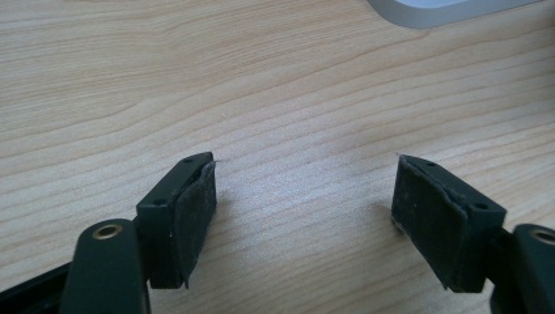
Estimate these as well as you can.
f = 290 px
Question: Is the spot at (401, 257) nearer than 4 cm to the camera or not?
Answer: nope

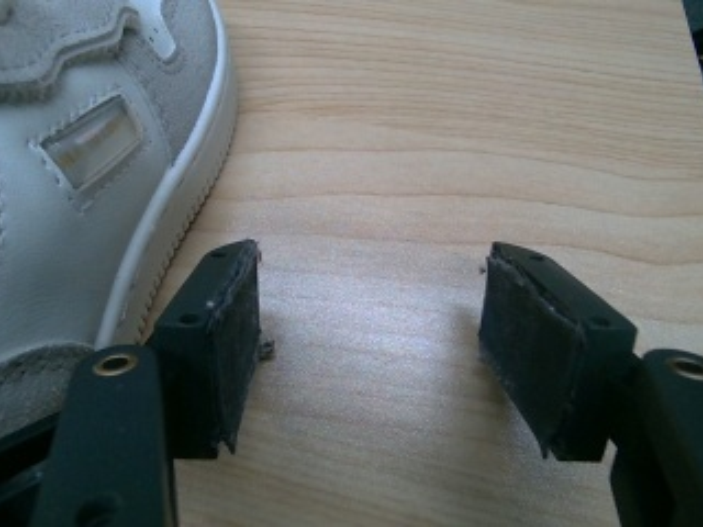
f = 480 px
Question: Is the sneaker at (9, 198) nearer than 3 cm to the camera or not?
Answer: nope

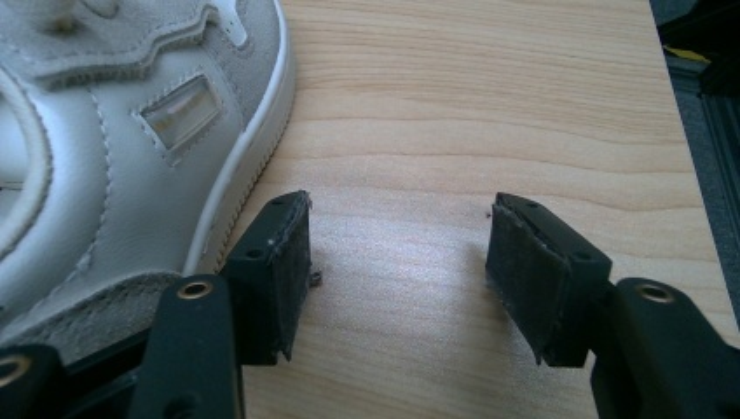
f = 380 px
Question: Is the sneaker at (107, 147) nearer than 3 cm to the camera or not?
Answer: nope

